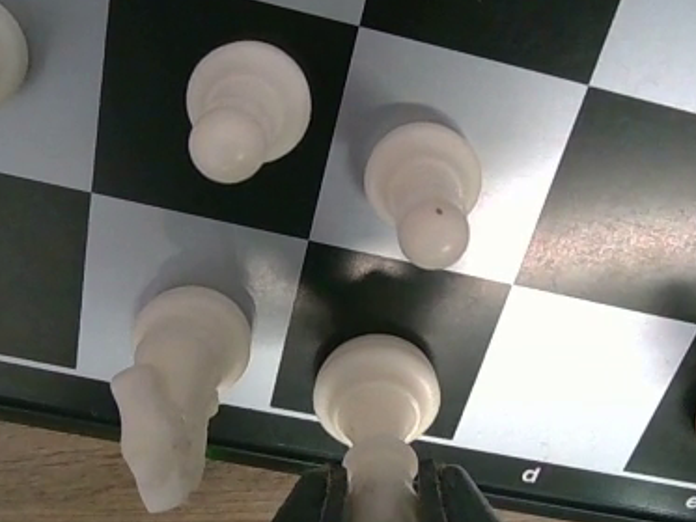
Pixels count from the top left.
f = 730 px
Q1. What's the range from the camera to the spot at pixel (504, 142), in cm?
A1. 10.0

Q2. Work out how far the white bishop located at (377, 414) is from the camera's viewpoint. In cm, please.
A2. 10.6

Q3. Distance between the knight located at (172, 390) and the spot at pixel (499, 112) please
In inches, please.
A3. 2.2

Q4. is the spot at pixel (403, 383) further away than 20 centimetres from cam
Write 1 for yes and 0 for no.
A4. 0

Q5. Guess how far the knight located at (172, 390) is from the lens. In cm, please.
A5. 9.6

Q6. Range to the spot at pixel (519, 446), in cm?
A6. 12.5

